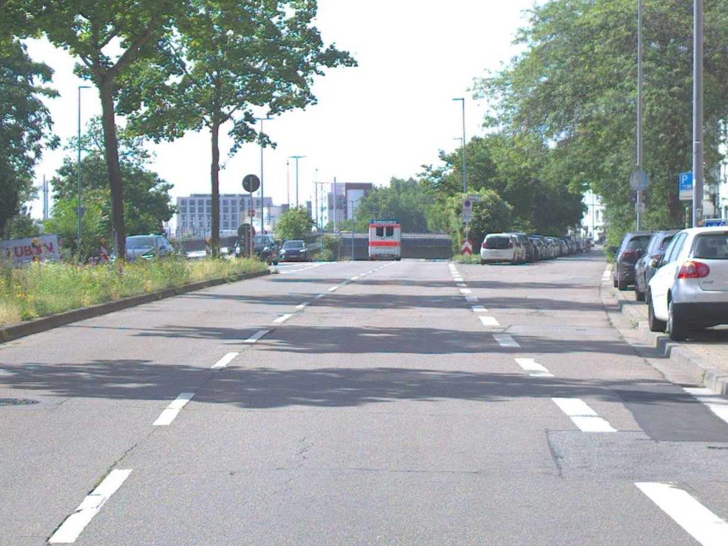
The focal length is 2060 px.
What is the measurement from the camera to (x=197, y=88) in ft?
201

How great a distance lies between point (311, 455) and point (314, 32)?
168ft

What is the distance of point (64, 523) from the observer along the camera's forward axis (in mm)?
10696

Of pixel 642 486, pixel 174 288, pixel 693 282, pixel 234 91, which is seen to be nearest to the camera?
pixel 642 486

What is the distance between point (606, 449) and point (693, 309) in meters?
12.4

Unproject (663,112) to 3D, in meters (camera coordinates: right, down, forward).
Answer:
(11.07, -5.90, 76.42)

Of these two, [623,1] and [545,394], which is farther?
[623,1]

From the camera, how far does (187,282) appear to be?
4647cm

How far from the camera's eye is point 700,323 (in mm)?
26876

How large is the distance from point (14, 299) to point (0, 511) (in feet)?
65.6

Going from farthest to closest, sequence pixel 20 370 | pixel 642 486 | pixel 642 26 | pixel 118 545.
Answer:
1. pixel 642 26
2. pixel 20 370
3. pixel 642 486
4. pixel 118 545

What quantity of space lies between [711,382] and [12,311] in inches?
429

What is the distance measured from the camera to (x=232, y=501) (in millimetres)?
11595

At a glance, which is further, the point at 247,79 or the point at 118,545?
the point at 247,79

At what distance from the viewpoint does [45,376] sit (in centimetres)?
2064

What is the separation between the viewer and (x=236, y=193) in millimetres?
63243

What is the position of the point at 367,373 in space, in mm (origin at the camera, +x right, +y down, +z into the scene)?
(40, 1037, 21486)

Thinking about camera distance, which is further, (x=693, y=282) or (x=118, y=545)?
(x=693, y=282)

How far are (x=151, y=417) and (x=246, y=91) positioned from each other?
44.6m

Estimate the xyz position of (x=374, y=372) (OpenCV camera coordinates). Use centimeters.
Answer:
(11, 105, 2190)

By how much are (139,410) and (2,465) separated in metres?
3.90

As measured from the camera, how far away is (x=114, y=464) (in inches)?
522

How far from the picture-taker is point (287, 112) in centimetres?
6227
